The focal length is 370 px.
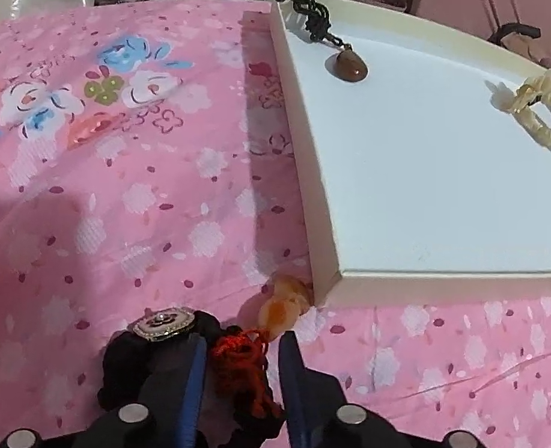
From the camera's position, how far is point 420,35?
11.22 inches

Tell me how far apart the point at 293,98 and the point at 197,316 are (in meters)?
0.12

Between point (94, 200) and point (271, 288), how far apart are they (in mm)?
89

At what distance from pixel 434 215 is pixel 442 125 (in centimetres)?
8.8

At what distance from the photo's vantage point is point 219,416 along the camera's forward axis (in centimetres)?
12.1

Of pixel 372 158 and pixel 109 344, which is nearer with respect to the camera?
pixel 109 344

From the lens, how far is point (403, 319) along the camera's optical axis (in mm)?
157

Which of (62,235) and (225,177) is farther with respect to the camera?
(225,177)

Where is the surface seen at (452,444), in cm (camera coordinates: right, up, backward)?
(3.9, -4.6, -6.3)

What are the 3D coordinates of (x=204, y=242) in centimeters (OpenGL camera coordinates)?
(-3.1, -0.8, -15.8)

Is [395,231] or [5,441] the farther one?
[395,231]

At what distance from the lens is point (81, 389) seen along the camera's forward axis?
114mm

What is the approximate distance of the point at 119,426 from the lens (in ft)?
0.21

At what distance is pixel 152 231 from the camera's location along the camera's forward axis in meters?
0.15

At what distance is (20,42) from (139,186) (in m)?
0.21

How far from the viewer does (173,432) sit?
0.222ft

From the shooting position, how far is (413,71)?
0.902ft

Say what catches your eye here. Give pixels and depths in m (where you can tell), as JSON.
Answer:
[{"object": "bed", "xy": [1, 231], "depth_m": 0.127}, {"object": "black scrunchie", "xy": [145, 364]}]
